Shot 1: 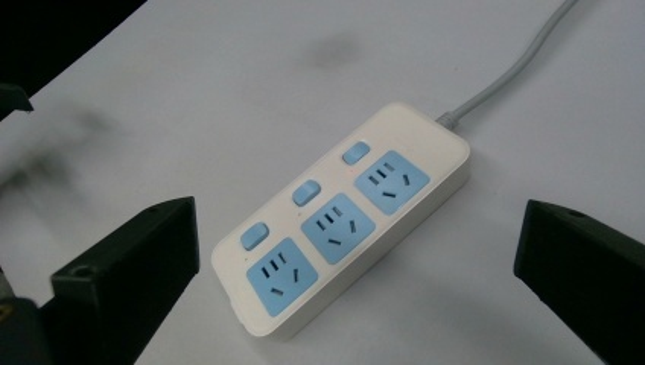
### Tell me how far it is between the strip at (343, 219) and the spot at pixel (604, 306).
13.4 cm.

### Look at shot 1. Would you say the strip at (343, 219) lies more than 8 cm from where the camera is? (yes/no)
Yes.

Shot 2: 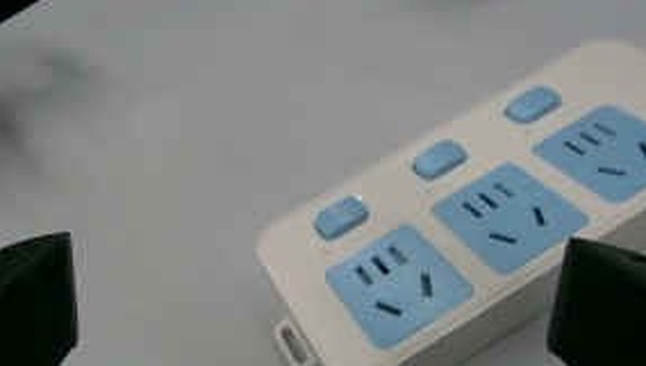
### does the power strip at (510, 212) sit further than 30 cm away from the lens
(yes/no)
No.

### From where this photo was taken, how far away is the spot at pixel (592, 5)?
27.6 cm.

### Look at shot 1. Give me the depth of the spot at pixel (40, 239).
31.7 cm.

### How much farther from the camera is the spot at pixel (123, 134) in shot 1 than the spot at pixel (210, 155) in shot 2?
9.9 cm.

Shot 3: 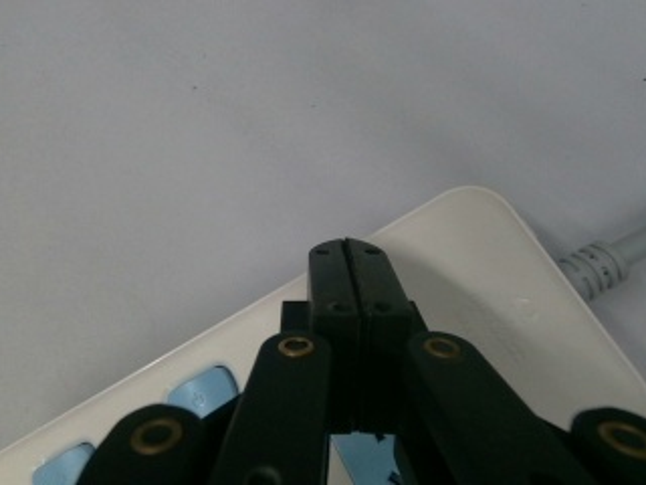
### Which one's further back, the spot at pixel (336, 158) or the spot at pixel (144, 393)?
The spot at pixel (336, 158).

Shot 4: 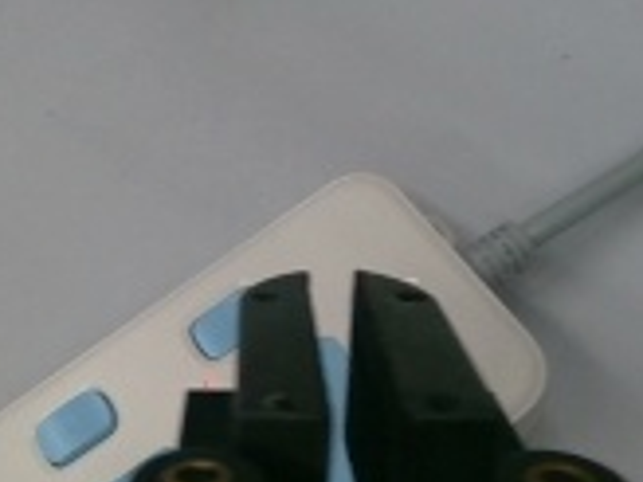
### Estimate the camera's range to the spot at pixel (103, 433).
18.4 cm.

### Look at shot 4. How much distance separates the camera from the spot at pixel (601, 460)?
19.8 cm.

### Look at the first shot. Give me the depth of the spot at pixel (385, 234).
18.6 cm.

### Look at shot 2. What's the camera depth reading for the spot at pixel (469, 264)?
15.6 cm.

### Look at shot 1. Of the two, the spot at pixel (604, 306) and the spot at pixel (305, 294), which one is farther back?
The spot at pixel (305, 294).

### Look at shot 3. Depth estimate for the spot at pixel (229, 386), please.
10.9 cm.

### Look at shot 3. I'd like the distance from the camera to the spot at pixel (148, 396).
11.3 cm.

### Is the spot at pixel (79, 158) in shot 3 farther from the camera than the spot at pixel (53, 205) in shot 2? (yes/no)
No.

